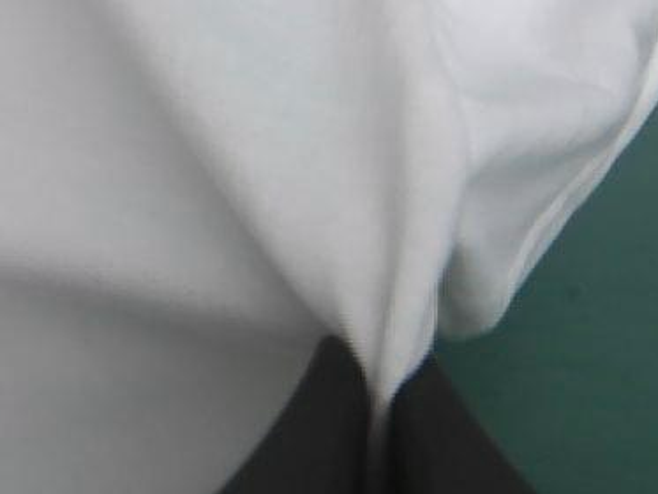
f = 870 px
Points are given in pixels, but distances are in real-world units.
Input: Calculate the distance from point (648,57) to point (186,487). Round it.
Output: 17 centimetres
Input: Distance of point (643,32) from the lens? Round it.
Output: 22 centimetres
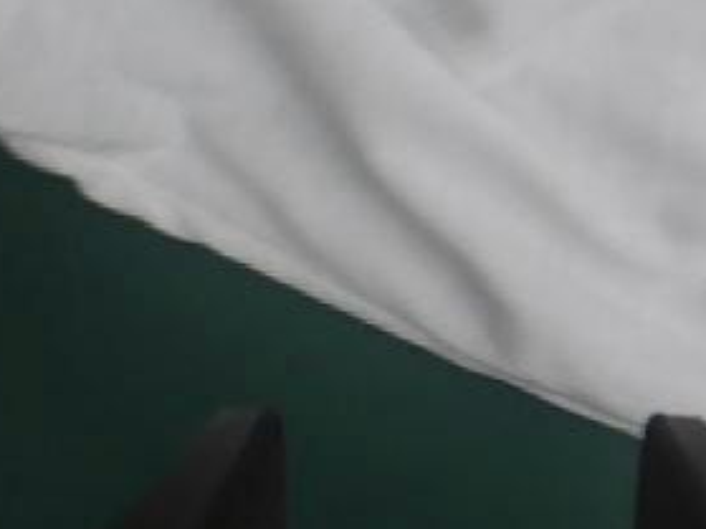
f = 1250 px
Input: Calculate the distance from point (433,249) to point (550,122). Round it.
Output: 3 centimetres
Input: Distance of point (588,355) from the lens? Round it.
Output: 25 centimetres
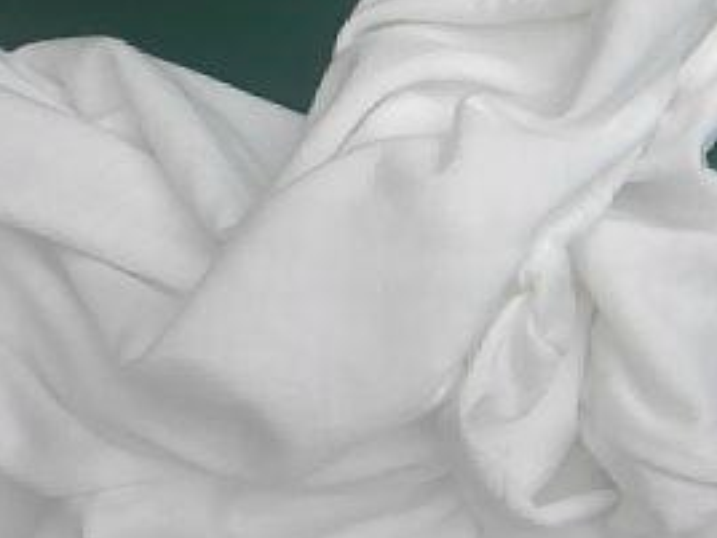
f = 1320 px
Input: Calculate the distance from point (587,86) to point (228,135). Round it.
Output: 9 centimetres
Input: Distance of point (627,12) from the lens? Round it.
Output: 27 centimetres
